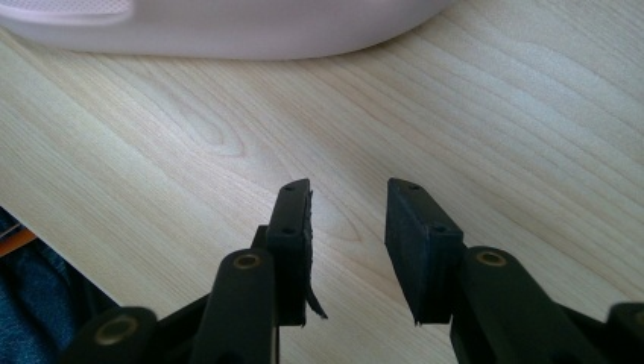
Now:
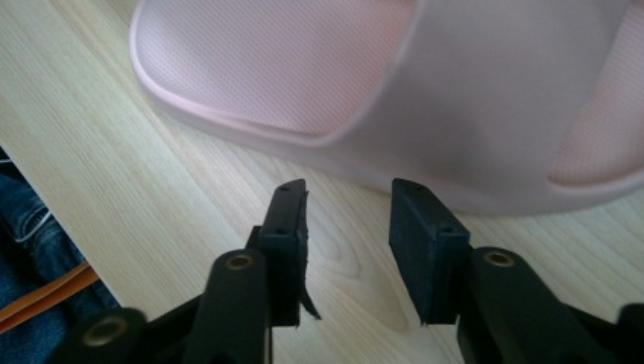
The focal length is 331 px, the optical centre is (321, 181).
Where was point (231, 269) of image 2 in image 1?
on the gripper
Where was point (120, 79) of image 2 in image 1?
out of view
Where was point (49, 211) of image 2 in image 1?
out of view
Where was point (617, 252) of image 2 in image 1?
[479, 67]
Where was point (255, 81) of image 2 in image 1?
out of view
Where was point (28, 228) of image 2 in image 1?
out of view
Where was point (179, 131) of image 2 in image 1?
[52, 58]
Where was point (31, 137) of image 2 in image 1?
out of view
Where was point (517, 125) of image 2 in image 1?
out of view
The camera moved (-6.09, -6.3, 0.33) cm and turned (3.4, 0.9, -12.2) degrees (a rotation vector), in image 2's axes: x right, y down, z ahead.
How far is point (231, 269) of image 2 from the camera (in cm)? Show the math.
In image 1: it moves with the camera, so can't triangulate
Depth by eye ~ 6.8 cm
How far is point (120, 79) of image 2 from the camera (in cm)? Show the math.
In image 1: out of view, so can't triangulate
Depth by eye ~ 19.6 cm
